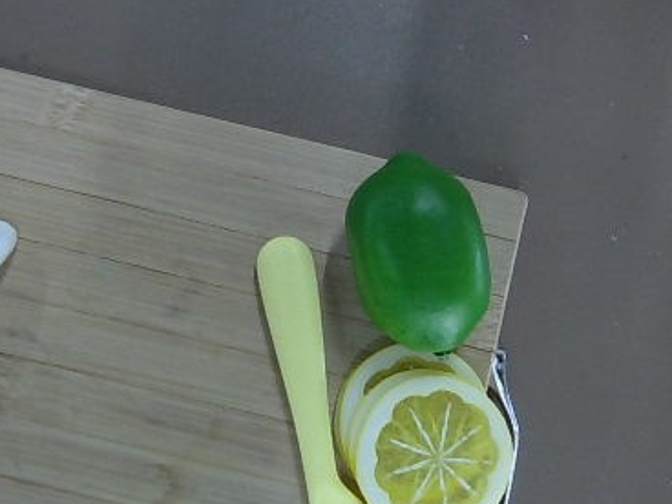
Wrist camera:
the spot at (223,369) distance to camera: 0.325 m
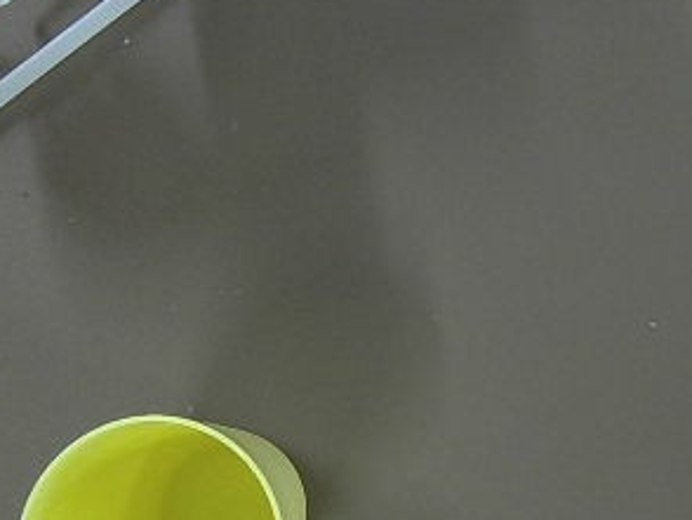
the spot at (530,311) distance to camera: 0.389 m
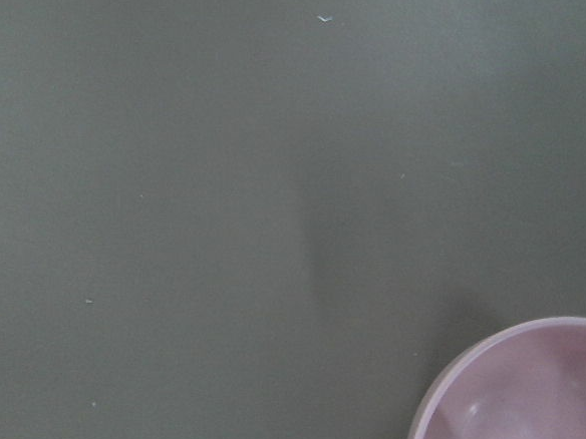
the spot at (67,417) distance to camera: 0.224 m
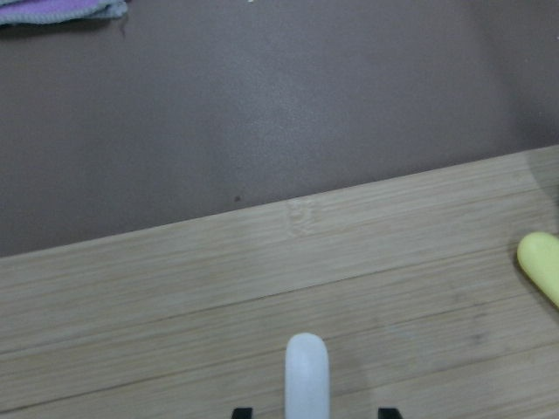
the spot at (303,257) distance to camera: 0.181 m
